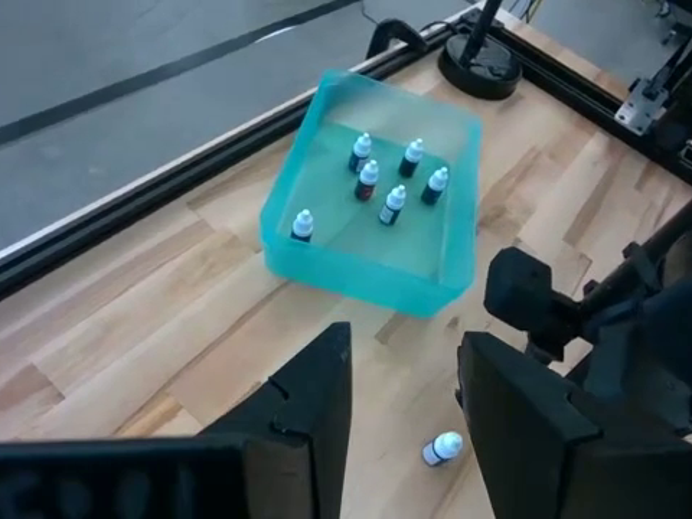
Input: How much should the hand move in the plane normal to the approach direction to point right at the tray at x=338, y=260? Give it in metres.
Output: 0.035 m to the left; 0.066 m down.
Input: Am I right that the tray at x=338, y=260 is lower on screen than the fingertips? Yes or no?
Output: No.
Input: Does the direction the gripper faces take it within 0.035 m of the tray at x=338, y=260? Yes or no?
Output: No.
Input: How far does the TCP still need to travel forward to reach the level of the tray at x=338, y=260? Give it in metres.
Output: 0.247 m.
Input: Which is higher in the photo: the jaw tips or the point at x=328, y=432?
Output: The jaw tips.
